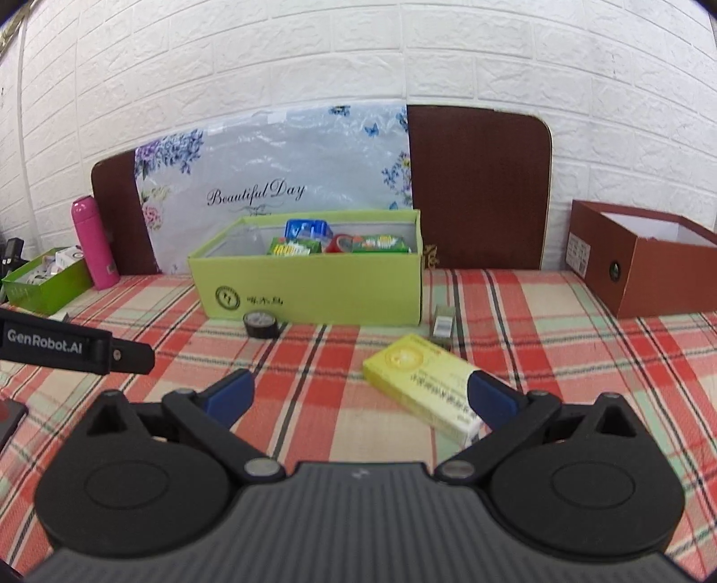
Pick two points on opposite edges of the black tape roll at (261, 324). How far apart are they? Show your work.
Real size ≈ 3.3 cm
Opposite edges: (261, 311), (261, 339)
Apparent size = 339 - 311 = 28 px
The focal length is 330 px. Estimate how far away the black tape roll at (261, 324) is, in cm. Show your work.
Distance from the camera = focal length * real size / apparent size = 330 * 3.3 / 28 = 38.9 cm
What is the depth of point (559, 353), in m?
0.300
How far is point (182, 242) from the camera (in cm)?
53.7
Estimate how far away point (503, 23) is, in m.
0.333
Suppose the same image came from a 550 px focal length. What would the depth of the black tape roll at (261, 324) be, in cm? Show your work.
Distance from the camera = focal length * real size / apparent size = 550 * 3.3 / 28 = 64.8 cm
